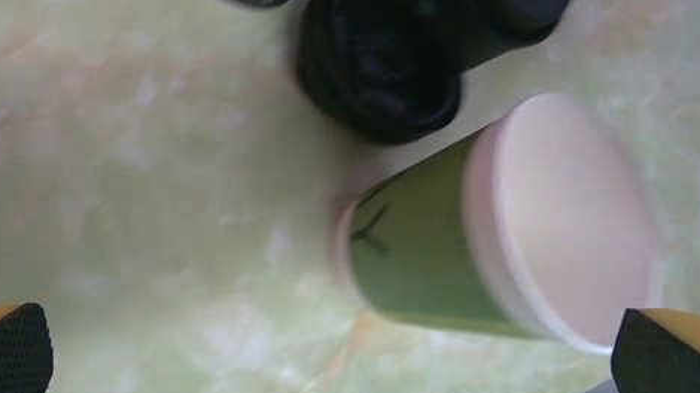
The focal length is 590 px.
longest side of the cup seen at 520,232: 10.6 centimeters.
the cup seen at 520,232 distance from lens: 17.7 centimeters.
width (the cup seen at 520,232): 7.3 centimeters.
